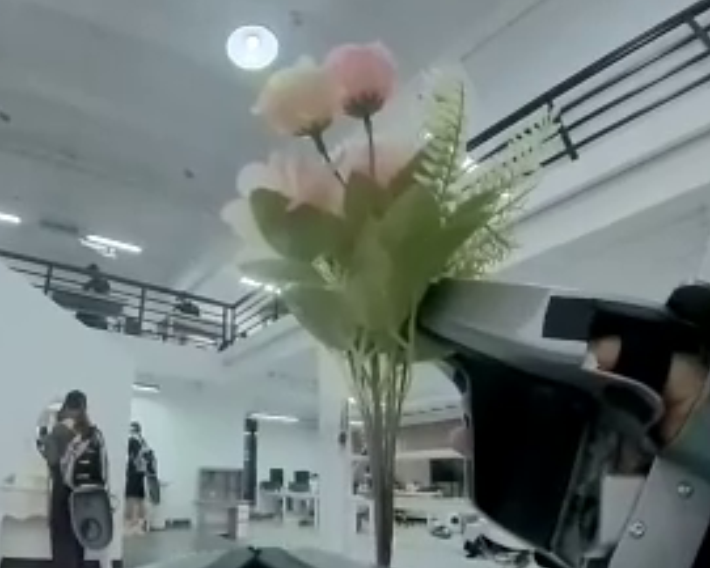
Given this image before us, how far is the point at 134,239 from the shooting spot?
723.8cm

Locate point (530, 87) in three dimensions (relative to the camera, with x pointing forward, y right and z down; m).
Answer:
(4.107, 1.879, -2.060)

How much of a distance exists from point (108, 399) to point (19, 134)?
15.489 feet

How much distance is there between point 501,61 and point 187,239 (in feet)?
20.047

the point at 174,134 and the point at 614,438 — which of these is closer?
the point at 614,438

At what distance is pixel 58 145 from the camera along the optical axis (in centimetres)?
503.7

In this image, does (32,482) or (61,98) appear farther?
(61,98)

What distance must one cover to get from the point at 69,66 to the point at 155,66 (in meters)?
1.167

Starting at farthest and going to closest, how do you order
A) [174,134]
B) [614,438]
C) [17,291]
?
[174,134]
[17,291]
[614,438]

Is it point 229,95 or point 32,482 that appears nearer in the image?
point 32,482

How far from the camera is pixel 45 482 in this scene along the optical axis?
227.5 cm

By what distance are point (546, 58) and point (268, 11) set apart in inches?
117.78

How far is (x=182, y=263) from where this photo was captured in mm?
8078

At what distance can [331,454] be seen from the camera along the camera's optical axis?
359.4 centimetres

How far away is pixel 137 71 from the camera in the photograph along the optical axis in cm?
452.5

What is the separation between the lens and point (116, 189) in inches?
239.66

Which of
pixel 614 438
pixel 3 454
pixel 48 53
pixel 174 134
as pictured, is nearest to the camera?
pixel 614 438

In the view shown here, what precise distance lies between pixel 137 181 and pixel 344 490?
5859 mm

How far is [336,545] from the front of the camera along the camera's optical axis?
10.296 ft

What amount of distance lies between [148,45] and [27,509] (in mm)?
5307

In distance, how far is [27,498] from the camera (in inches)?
82.22

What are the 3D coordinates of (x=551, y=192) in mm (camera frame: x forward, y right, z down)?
(2734, 1340, -639)

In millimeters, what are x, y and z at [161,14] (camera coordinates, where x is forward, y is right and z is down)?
(3964, -2037, -3286)
